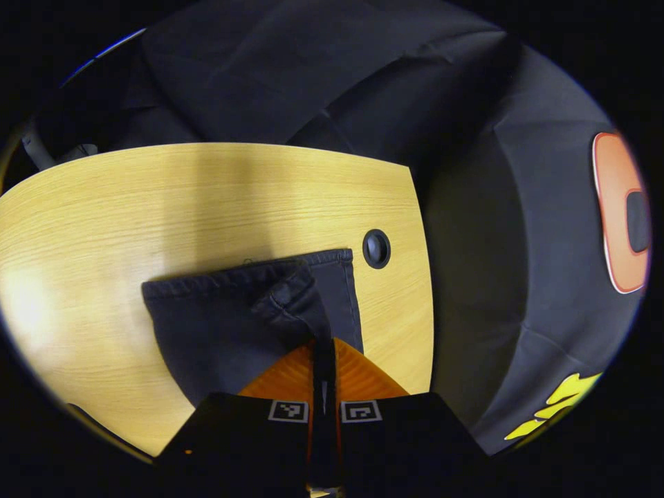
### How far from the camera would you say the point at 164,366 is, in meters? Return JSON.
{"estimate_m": 0.127}

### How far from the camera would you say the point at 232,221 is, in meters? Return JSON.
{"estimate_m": 0.185}

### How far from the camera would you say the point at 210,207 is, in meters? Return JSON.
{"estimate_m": 0.173}

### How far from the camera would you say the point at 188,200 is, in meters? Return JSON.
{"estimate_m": 0.160}

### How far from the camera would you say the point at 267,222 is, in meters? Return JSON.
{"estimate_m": 0.207}

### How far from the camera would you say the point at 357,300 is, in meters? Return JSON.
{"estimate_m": 0.271}

